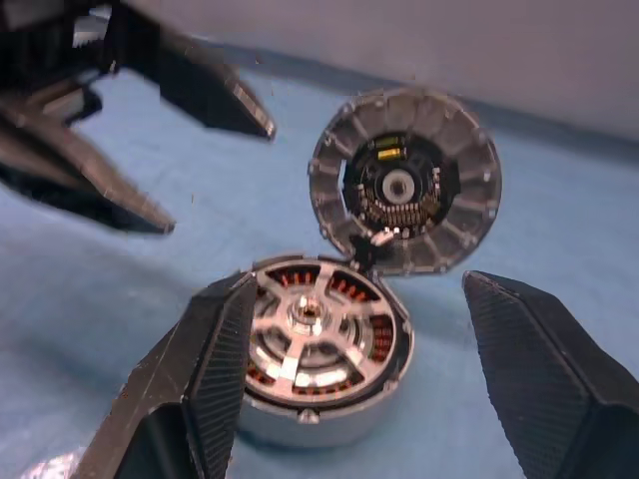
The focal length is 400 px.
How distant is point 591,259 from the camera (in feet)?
1.023

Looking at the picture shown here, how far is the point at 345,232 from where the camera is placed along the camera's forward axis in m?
0.209

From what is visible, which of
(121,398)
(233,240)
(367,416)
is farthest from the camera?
(233,240)

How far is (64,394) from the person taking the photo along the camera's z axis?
0.169 meters

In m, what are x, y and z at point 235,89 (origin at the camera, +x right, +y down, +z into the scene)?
(-0.030, -0.055, 0.142)

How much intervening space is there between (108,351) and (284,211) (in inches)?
6.21

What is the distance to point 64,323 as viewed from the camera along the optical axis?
19.7cm

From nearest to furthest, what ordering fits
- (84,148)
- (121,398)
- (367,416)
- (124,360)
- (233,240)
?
(121,398) < (84,148) < (367,416) < (124,360) < (233,240)

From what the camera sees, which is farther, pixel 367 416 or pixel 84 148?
pixel 367 416

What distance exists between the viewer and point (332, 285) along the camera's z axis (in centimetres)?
20.5

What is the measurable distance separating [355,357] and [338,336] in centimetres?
1.3

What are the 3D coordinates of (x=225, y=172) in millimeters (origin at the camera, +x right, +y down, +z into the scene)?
(-80, -58, 338)

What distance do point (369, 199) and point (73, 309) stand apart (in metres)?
0.167

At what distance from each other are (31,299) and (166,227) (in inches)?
5.88

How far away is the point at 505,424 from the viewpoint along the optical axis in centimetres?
8.2

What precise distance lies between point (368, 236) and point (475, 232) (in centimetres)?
5.2

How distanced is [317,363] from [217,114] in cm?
11.1

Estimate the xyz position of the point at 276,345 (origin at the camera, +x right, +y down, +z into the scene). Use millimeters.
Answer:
(-18, 47, 173)

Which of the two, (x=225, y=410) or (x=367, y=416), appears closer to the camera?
(x=225, y=410)

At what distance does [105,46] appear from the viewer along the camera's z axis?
141 millimetres

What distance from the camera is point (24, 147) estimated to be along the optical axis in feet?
0.357

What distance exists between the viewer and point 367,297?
0.200 m

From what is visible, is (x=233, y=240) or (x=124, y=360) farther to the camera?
(x=233, y=240)
